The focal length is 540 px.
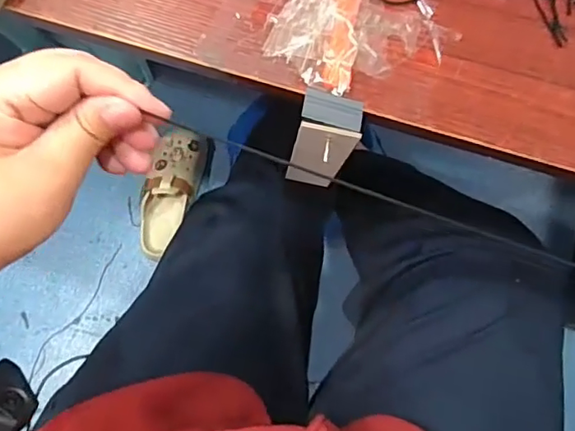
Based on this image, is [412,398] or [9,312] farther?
[9,312]

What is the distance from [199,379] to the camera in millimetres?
416

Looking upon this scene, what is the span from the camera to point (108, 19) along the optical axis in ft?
0.975

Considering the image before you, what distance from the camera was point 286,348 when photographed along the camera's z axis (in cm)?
48.5

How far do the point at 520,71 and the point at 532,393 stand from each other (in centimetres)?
24.8

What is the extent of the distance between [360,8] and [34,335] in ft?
3.022

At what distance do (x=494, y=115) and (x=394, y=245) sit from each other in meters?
0.264

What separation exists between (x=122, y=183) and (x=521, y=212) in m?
0.772

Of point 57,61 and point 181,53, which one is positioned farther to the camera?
point 181,53

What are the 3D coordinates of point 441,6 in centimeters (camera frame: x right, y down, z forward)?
(8.9, -12.1, 30.1)

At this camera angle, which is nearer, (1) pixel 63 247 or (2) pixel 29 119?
(2) pixel 29 119

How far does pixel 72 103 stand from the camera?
0.707ft

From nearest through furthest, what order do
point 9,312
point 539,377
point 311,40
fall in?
point 311,40 → point 539,377 → point 9,312

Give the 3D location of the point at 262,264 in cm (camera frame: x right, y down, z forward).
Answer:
(-2.2, 4.2, 48.5)

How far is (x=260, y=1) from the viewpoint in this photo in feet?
0.991

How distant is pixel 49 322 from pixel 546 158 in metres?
0.945

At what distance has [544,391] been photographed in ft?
1.388

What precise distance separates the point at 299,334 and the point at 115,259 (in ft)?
2.025

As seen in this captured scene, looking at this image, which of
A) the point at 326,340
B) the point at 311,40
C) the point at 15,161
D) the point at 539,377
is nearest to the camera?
the point at 15,161

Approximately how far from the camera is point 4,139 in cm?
20.2

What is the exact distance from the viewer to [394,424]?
1.350 feet

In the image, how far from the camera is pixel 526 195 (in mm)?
1060

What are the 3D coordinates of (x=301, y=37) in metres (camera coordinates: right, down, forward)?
(0.008, -0.101, 0.295)
